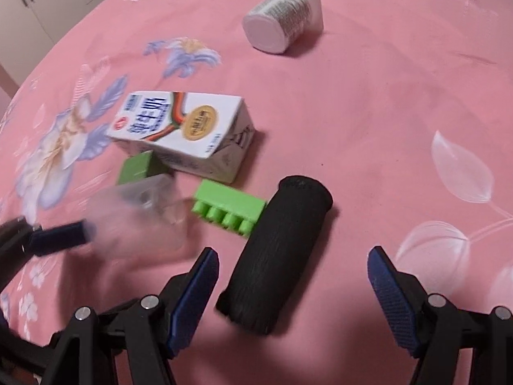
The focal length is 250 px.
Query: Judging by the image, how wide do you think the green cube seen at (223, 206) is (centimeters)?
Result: 2.4 cm
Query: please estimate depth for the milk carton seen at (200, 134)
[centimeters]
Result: 14.6 cm
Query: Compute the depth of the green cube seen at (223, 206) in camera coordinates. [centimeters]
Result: 13.8 cm
